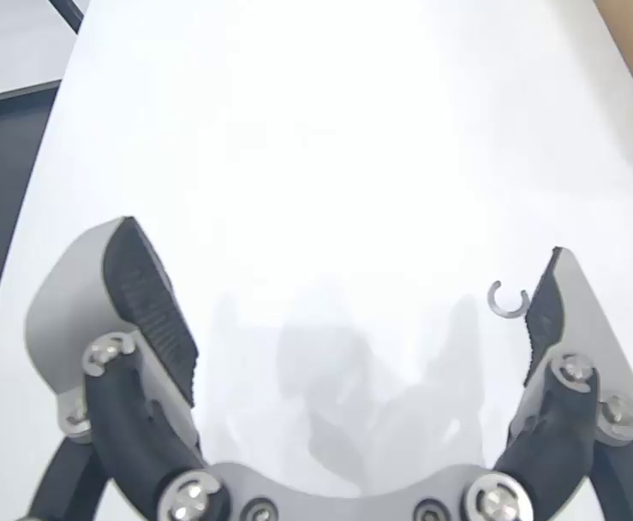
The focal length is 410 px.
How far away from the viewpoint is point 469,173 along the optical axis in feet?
0.695

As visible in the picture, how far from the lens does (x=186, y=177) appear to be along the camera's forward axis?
248 millimetres

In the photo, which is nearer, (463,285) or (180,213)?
(463,285)

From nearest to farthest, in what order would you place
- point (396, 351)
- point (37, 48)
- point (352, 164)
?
point (396, 351)
point (352, 164)
point (37, 48)

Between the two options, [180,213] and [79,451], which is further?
[180,213]

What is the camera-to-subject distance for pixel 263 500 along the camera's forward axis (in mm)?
65

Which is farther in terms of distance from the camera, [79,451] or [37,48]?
[37,48]

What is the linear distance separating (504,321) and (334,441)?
9.1 cm

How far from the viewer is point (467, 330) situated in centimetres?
18.3

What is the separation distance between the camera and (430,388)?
0.580 feet

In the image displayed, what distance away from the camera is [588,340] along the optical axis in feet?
0.284

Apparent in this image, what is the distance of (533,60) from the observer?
23.0 centimetres

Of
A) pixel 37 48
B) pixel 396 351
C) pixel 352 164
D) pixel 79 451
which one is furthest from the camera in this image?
pixel 37 48

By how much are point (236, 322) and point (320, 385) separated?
5.2 centimetres

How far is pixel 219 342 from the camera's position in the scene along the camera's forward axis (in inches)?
8.08

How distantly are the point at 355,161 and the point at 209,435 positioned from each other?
0.156m

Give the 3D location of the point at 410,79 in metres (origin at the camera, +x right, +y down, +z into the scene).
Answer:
(0.058, -0.112, 0.243)

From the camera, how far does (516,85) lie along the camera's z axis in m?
0.226

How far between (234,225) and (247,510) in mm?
178

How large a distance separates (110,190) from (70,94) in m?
0.103

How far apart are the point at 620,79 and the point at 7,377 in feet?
1.231

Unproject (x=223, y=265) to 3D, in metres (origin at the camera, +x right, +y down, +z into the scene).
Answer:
(-0.049, 0.003, 0.221)

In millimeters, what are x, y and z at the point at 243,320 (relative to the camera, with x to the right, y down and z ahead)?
(-35, 29, 207)
